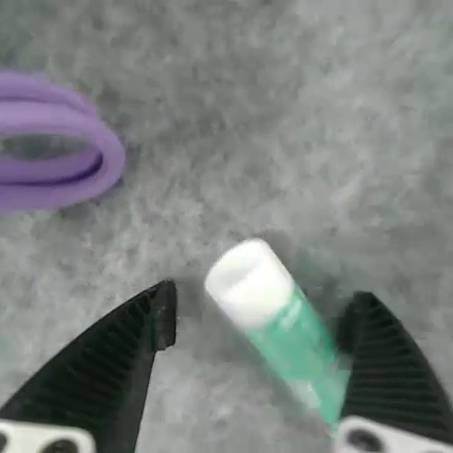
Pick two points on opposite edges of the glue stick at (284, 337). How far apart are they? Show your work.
Actual size: about 1.9 cm
Endpoints: (261, 355), (317, 313)
Size in pixels = sqrt((317 - 261)^2 + (355 - 313)^2) = 70 px
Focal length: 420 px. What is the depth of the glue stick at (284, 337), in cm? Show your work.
Distance from the camera = focal length * actual size / size in pixels = 420 * 1.9 / 70 = 11.4 cm
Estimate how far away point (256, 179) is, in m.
0.113
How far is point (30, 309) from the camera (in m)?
0.121
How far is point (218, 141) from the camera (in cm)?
10.8
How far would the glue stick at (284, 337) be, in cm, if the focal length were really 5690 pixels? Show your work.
Distance from the camera = focal length * actual size / size in pixels = 5690 * 1.9 / 70 = 154.4 cm
